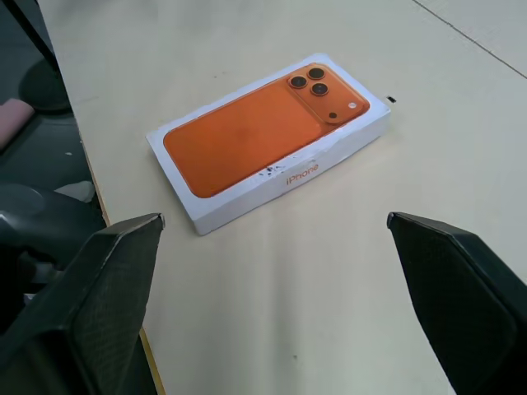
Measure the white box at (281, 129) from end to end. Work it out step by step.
Actual span ≈ 18.4 cm
Opposite edges: (172, 186), (364, 87)
Apparent span = sqrt((364 - 172)^2 + (186 - 87)^2) = 216 px
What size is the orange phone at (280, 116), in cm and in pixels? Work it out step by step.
Actual span ≈ 16.4 cm
Opposite edges: (179, 170), (345, 82)
Apparent span = sqrt((345 - 179)^2 + (170 - 82)^2) = 188 px
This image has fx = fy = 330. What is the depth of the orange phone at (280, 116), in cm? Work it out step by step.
Distance from the camera = focal length * actual span / apparent span = 330 * 16.4 / 188 = 28.8 cm
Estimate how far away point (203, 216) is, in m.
0.235
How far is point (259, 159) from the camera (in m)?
0.252
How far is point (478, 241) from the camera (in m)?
0.071
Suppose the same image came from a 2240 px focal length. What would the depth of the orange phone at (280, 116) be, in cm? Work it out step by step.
Distance from the camera = focal length * actual span / apparent span = 2240 * 16.4 / 188 = 195.4 cm
